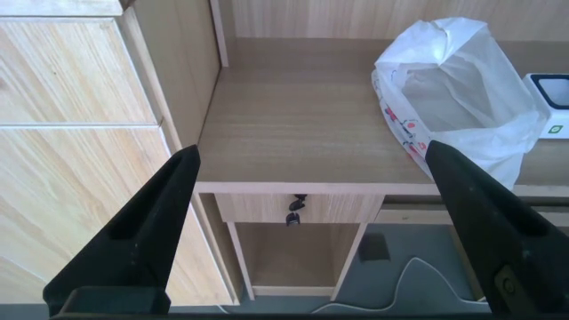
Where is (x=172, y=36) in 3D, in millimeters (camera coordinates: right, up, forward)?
(-140, 167, 367)

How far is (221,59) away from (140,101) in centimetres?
33.2

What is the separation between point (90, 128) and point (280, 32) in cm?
49.8

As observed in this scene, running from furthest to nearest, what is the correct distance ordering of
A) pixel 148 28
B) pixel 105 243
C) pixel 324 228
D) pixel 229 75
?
pixel 324 228 > pixel 229 75 > pixel 148 28 > pixel 105 243

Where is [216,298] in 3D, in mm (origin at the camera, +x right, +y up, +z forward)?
(-195, -378, 849)

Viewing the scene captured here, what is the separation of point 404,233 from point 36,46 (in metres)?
1.162

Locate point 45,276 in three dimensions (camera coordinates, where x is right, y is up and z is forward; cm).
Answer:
(-58.8, -26.5, 72.1)

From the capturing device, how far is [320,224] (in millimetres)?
1014

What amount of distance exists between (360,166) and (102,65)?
0.366 m

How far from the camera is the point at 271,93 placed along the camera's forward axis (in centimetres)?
57.7

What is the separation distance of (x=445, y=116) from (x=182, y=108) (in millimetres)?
467

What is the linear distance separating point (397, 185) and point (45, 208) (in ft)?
1.907

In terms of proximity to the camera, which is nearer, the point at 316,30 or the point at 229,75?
the point at 229,75

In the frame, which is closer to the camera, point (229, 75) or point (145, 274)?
point (145, 274)

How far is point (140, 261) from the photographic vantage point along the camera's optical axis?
82 millimetres

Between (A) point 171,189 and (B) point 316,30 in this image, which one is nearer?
(A) point 171,189

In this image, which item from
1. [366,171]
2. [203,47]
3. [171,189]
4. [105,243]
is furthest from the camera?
[203,47]

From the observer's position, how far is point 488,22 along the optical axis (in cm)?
70.3

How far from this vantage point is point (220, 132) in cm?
51.0

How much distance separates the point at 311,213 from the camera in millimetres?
527

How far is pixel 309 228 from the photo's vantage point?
1005mm

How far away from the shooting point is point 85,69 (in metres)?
0.299

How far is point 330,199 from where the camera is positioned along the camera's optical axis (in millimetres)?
493
